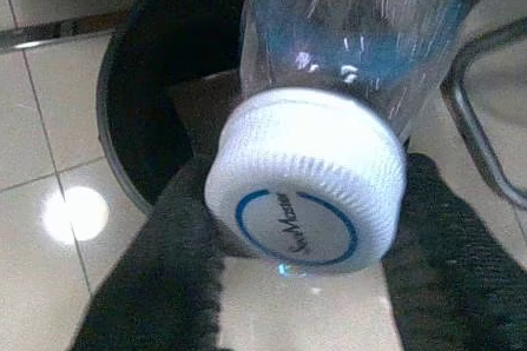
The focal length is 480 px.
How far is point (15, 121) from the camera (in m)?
0.623
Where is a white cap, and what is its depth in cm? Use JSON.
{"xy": [307, 180], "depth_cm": 6.4}
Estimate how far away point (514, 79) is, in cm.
68.0
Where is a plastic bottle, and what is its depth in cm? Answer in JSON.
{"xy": [350, 11], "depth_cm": 9.0}
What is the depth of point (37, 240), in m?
0.605
